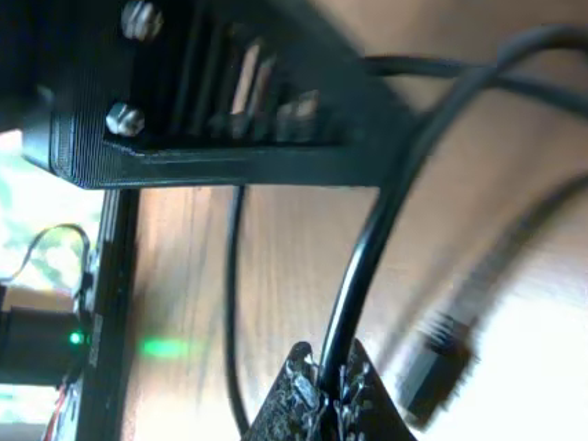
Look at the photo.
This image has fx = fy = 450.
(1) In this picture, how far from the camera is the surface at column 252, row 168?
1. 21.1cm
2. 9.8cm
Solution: 2.
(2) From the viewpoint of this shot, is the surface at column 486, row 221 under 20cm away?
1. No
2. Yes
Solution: 2.
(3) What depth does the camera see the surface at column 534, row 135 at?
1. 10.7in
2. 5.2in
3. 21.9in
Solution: 2.
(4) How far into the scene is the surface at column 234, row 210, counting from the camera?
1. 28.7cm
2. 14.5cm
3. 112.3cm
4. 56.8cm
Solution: 1.
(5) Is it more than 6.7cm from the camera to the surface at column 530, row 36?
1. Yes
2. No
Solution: 1.
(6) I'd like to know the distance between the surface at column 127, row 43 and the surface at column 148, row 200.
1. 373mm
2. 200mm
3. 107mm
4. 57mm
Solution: 1.
